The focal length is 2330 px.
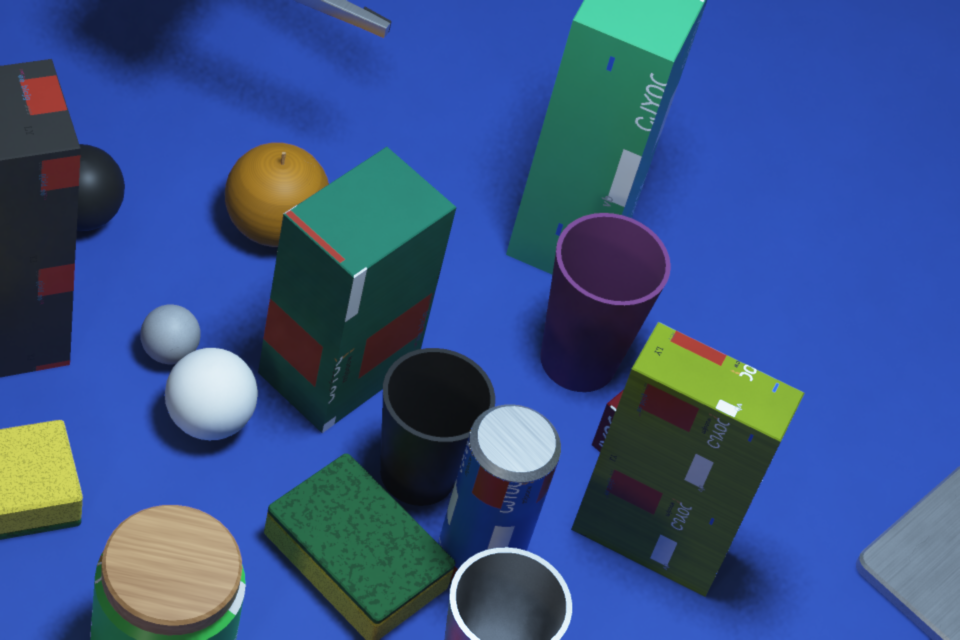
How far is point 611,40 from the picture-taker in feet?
4.585

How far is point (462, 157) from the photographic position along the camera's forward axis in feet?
5.330

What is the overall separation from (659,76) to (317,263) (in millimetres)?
237

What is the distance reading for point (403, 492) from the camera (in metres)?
1.436

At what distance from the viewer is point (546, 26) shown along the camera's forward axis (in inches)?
67.52

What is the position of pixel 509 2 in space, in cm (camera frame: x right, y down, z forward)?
(2.2, -23.5, 172.3)

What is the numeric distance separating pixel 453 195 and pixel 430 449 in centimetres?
27.5

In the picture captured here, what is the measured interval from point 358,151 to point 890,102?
0.408m

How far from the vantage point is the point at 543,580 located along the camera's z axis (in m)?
1.313

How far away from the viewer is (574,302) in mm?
1441

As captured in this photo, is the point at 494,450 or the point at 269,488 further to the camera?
the point at 269,488

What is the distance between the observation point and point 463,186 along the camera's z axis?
1609mm

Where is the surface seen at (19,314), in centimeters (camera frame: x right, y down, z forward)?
(-27.8, -0.3, 140.5)

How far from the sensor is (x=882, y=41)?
176.5 centimetres

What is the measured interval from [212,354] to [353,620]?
0.185 m

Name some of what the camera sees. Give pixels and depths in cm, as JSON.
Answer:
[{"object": "ball", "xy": [170, 333], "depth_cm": 145.1}, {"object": "box", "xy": [353, 286], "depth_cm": 134.7}]

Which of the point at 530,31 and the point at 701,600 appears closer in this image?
the point at 701,600
